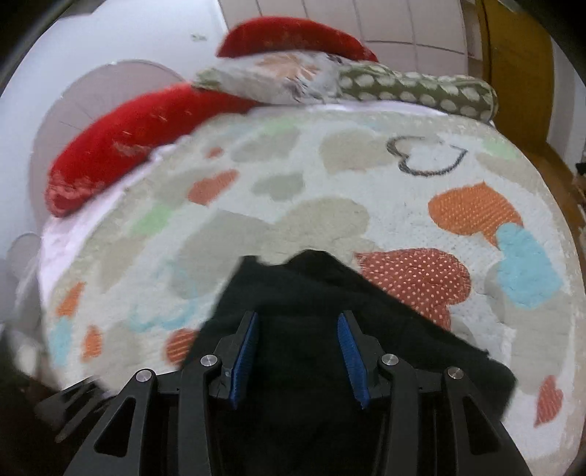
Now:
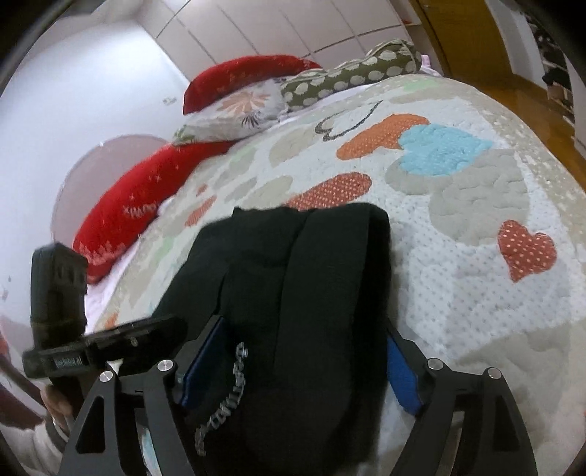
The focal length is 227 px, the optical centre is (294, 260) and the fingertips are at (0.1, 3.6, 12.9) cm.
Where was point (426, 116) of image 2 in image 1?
[520, 213]
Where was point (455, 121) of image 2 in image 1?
[543, 238]
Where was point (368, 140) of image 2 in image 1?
[466, 212]
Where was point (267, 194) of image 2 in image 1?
[330, 222]
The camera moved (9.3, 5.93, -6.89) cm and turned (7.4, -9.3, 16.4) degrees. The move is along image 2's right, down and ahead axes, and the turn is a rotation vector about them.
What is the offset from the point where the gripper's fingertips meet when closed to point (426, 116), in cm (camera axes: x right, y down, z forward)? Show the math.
Match in image 1: (520, 213)
Lens distortion: too large to triangulate
Depth by eye: about 18.9 cm
Right of the camera: about 15.2 cm
Down from the camera: about -16.7 cm
From the fingertips = (right, down, depth) - fingertips = (15.2, -16.7, 18.9) - (0.1, 3.6, 12.9) = (15.1, -20.3, 6.0) cm
Is that point where the fingertips would close? no
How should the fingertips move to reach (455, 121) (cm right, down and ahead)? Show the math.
Match in image 1: (543, 238)
Lens distortion: too large to triangulate
Depth by eye: about 15.7 cm
Right of the camera: about 16.9 cm
Down from the camera: about -14.6 cm
From the fingertips = (right, down, depth) - fingertips = (16.9, -14.6, 15.7) - (0.1, 3.6, 12.9) = (16.8, -18.2, 2.8) cm
Is that point where the fingertips would close? no
